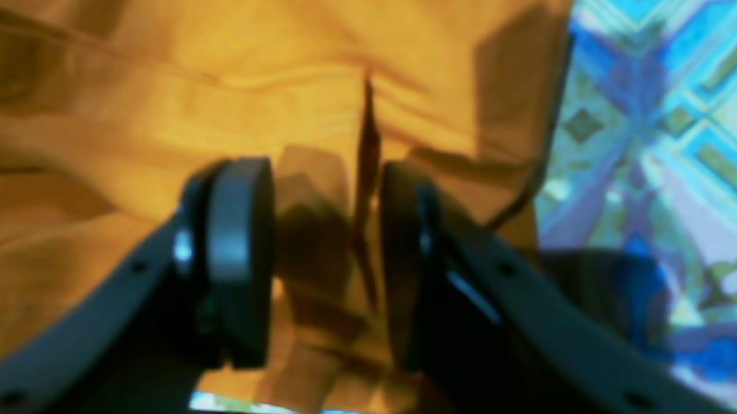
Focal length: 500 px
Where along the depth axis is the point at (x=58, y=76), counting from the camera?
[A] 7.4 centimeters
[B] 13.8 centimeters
[B] 13.8 centimeters
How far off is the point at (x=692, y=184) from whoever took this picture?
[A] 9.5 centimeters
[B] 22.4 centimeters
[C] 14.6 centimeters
[C] 14.6 centimeters
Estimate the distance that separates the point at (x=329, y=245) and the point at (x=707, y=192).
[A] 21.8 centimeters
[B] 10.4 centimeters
[B] 10.4 centimeters
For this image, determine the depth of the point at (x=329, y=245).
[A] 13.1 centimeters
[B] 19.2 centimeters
[A] 13.1 centimeters
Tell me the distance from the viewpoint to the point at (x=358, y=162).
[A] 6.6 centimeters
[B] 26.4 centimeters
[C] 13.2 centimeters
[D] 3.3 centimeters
[C] 13.2 centimeters
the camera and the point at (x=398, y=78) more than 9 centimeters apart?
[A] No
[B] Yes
[B] Yes
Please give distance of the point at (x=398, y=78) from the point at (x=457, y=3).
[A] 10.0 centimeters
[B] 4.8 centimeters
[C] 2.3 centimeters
[C] 2.3 centimeters
